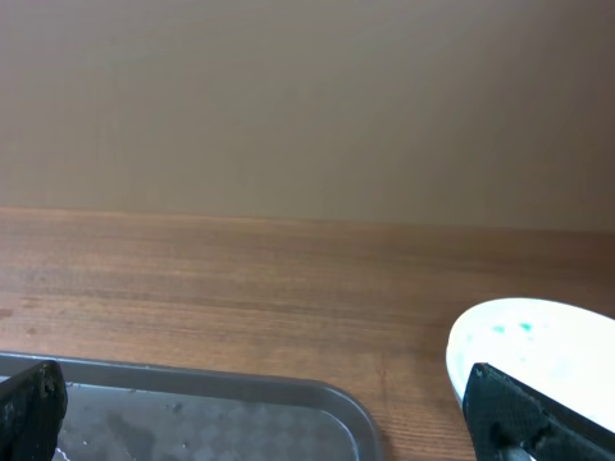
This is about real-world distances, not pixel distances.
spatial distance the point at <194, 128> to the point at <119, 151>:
12 cm
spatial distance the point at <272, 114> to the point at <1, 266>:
39 cm
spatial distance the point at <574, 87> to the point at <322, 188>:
34 cm
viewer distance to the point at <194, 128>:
57 cm
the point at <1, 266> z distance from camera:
47 cm
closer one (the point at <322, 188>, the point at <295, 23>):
The point at <295, 23>
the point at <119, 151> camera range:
59 cm
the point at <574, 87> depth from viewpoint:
56 cm
